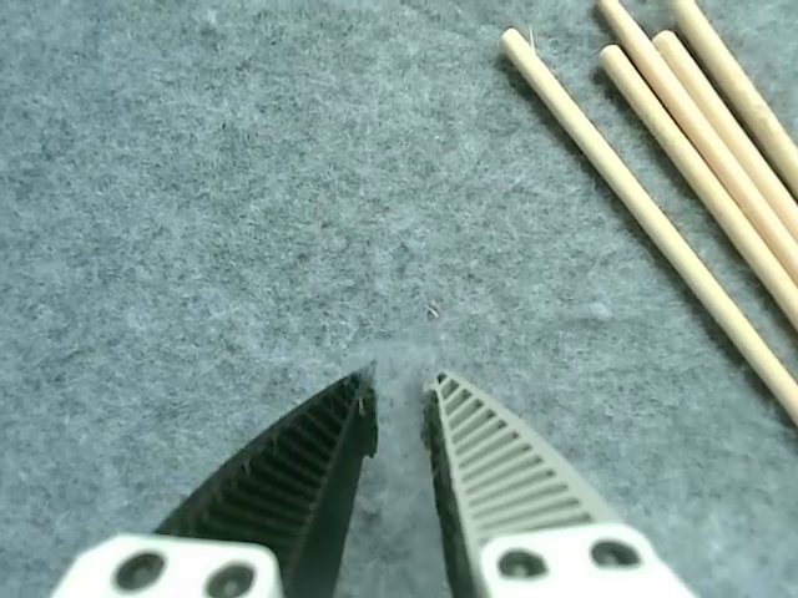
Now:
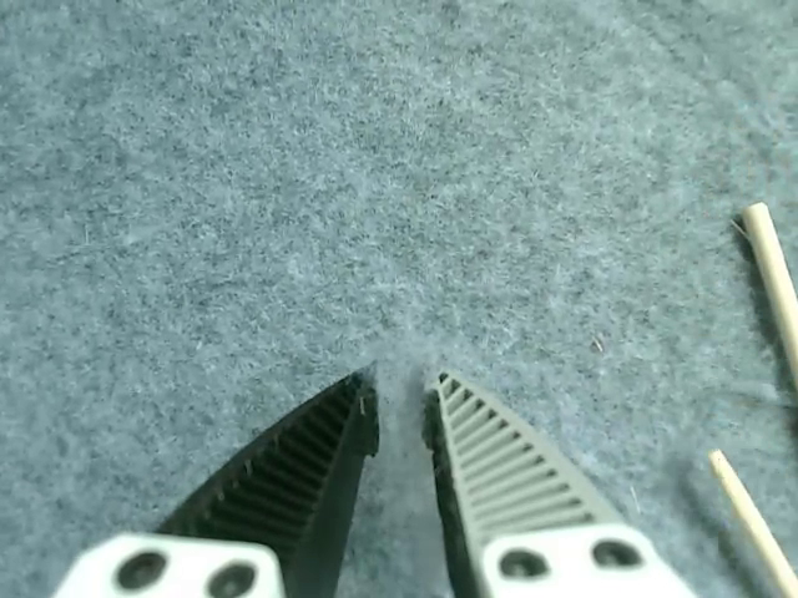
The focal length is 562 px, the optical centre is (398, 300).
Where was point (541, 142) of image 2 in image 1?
[329, 135]
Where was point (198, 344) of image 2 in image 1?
[65, 419]
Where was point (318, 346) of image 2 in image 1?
[175, 389]
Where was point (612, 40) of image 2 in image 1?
[368, 19]
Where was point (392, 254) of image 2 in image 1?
[219, 282]
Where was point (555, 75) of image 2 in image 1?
[324, 68]
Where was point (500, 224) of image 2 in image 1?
[312, 224]
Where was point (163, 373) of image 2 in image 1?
[41, 455]
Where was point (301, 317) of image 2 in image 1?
[151, 366]
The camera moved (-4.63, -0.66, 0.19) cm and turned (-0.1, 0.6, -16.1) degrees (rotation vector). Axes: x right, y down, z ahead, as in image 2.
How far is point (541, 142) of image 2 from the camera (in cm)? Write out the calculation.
Match in image 1: (329, 135)
Lens distortion: small
Corrected for the turn = (329, 135) rotated by (0.1, -0.6, 16.1) degrees = (372, 120)
Shift in x = 372 - 541 = -169 px
Pixels from centre = 372 - 398 = -26 px
Depth = (focal length * move right - pixels from centre * move ahead) / shift = (562 * (-4.63) - (-26) * 0.19) / (-169) = (-2602.06 - (-4.94)) / (-169) = -2597.12 / (-169) = 15.4 cm
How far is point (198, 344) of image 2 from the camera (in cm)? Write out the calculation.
Match in image 1: (65, 419)
Lens distortion: small
Corrected for the turn = (65, 419) rotated by (0.1, -0.6, 16.1) degrees = (37, 320)
Shift in x = 37 - 198 = -161 px
Pixels from centre = 37 - 398 = -361 px
Depth = (focal length * move right - pixels from centre * move ahead) / shift = (562 * (-4.63) - (-361) * 0.19) / (-161) = (-2602.06 - (-68.59)) / (-161) = -2533.47 / (-161) = 15.7 cm
